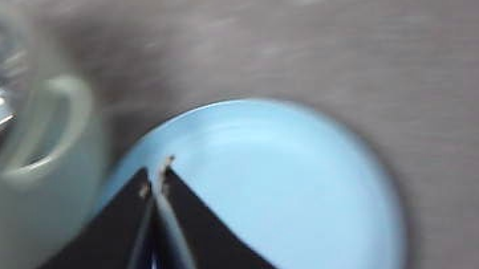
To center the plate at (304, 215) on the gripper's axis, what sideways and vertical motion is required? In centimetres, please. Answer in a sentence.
The alignment correction needed for the plate at (304, 215) in gripper coordinates is 10 cm to the right and 16 cm down.
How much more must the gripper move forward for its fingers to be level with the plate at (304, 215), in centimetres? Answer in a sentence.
Only counting the approach direction, the plate at (304, 215) is forward of the fingertip plane by 22 cm.
